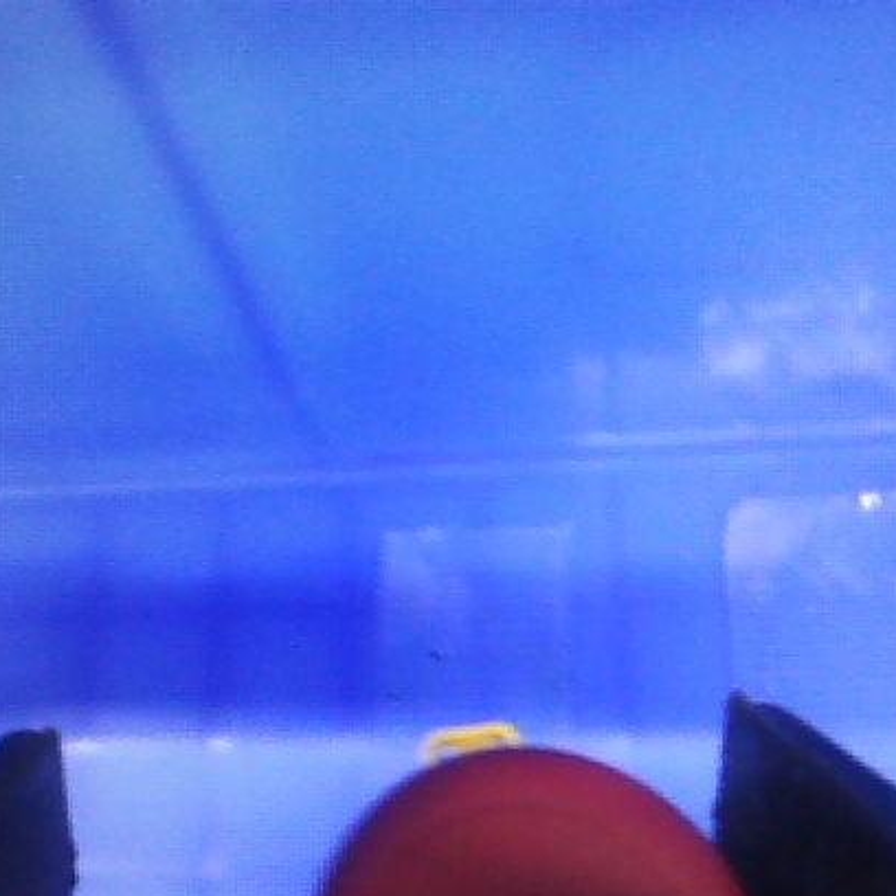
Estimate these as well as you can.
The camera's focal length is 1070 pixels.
The gap from the gripper tips to the smooth-walled blue plastic crate at 233,394 is around 6 cm.
